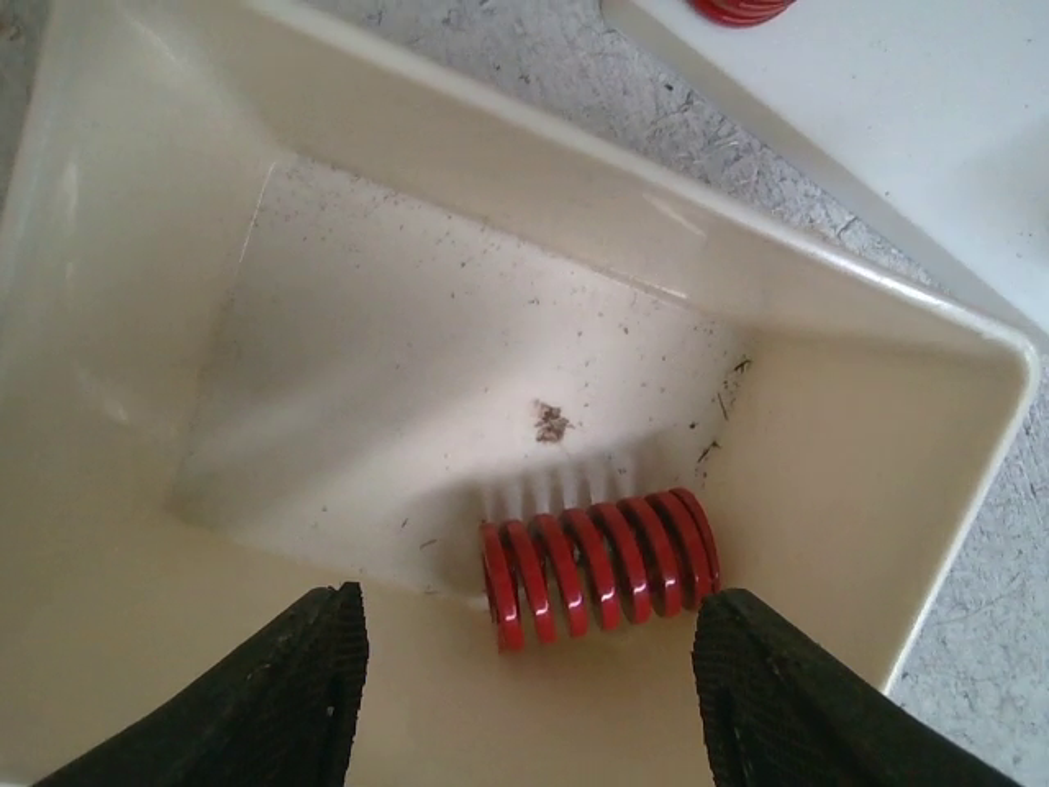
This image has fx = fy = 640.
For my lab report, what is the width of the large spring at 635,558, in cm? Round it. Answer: 3 centimeters
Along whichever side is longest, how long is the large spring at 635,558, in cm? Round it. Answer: 5 centimeters
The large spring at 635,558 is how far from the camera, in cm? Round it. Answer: 14 centimeters
